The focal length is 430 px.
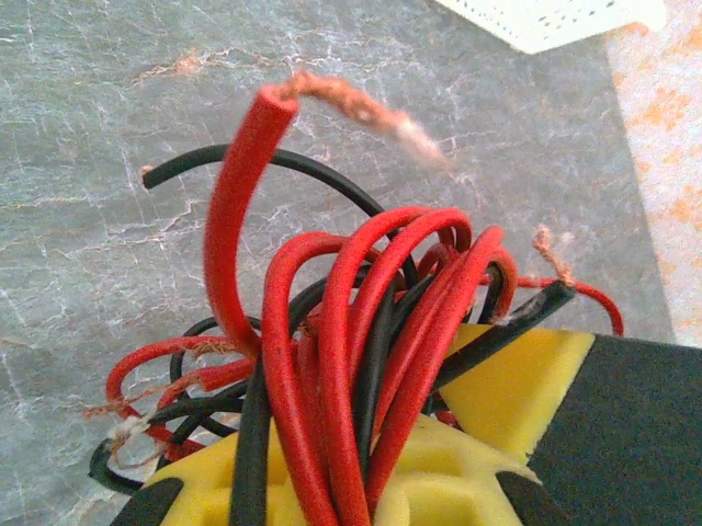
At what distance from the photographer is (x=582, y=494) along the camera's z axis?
0.076 metres

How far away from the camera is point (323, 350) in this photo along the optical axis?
62mm

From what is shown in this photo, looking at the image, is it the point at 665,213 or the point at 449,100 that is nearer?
the point at 449,100

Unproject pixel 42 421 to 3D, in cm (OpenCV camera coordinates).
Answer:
(-10.6, 5.5, 14.9)

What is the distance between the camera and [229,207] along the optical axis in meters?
0.056

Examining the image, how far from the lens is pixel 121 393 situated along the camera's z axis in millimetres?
158

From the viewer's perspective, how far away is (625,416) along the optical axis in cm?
7.8

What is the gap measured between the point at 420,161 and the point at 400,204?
0.042 metres

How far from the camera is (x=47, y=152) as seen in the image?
0.168m

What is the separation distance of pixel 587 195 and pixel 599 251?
0.196ft

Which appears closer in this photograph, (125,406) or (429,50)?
(125,406)

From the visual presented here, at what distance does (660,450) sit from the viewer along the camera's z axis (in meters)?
0.074

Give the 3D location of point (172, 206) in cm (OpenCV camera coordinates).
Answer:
(-7.7, -2.6, 19.2)

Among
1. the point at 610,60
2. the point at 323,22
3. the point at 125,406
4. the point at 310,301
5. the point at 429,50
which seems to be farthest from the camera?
the point at 610,60

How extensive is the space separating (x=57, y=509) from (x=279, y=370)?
14.1 cm

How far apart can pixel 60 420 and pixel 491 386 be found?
0.149 metres

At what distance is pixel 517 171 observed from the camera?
0.374m
